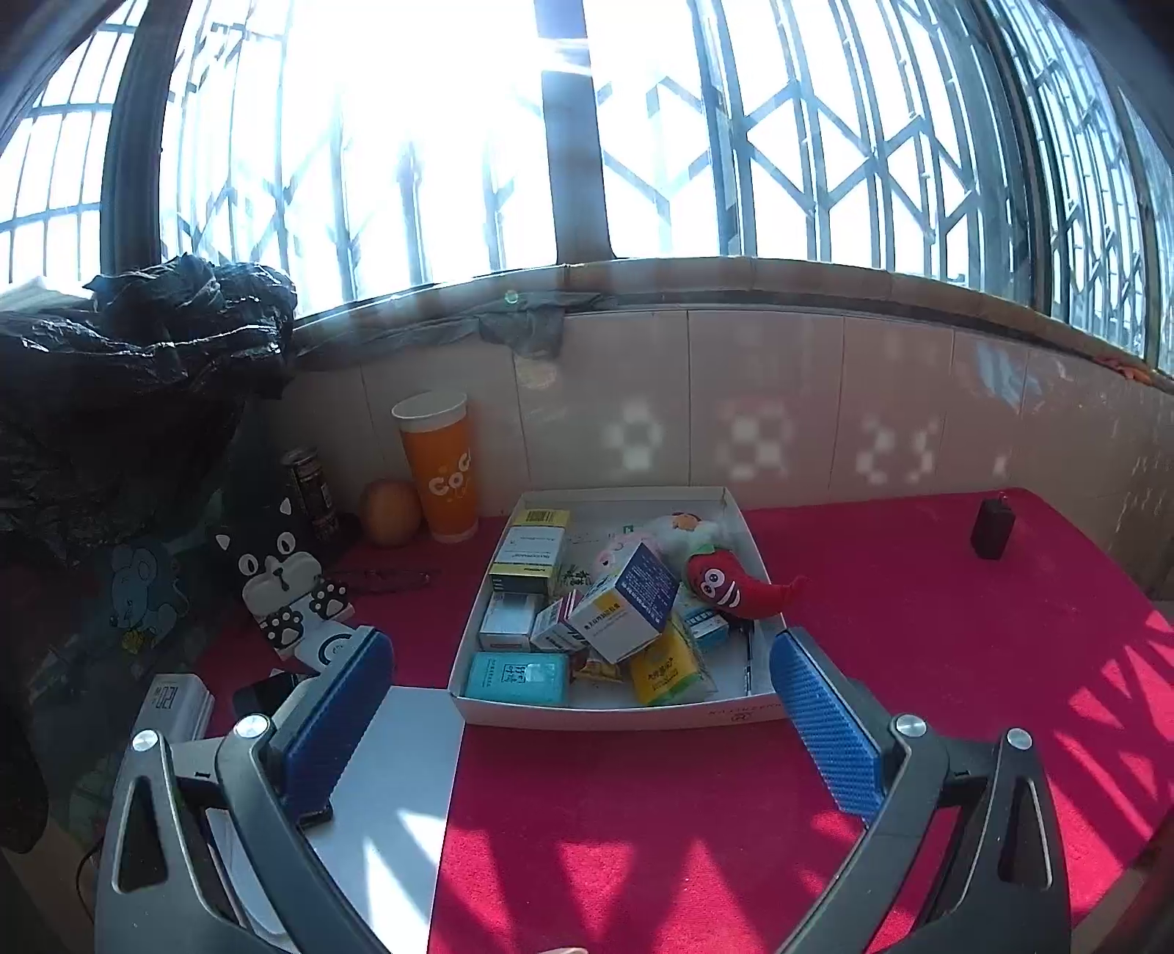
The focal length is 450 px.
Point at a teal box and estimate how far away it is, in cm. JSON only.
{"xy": [518, 676], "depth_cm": 31.7}
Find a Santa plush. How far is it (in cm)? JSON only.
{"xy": [687, 525], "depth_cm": 42.8}
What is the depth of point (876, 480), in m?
0.536
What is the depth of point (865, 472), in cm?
53.2
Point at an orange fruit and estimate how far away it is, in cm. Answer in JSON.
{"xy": [389, 512], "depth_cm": 50.2}
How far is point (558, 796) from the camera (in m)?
0.255
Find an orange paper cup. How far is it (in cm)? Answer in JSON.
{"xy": [439, 478], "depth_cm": 48.6}
